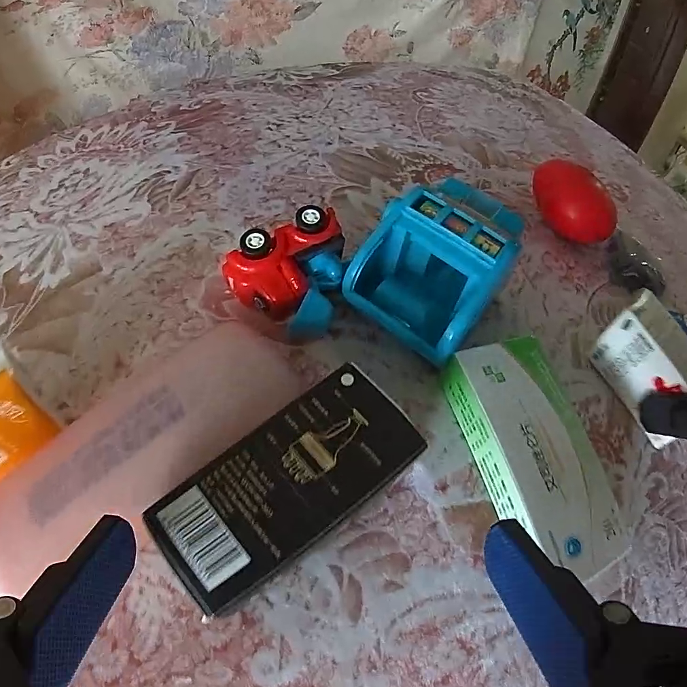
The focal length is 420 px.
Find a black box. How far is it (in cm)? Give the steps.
Pixel: (289, 474)
Edges: (246, 435), (322, 538)
Size in pixels = sqrt((322 - 246)^2 + (538 - 435)^2) = 128 px
True size ≈ 3.7 cm
Distance = focal length * true size / size in pixels = 420 * 3.7 / 128 = 12.1 cm
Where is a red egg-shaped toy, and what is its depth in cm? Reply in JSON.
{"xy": [575, 199], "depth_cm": 20.0}
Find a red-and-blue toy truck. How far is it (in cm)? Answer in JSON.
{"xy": [371, 263], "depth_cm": 16.3}
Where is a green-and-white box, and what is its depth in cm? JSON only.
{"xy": [541, 454], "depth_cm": 14.1}
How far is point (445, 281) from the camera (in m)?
0.170
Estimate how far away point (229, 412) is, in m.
0.137
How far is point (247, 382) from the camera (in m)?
0.142
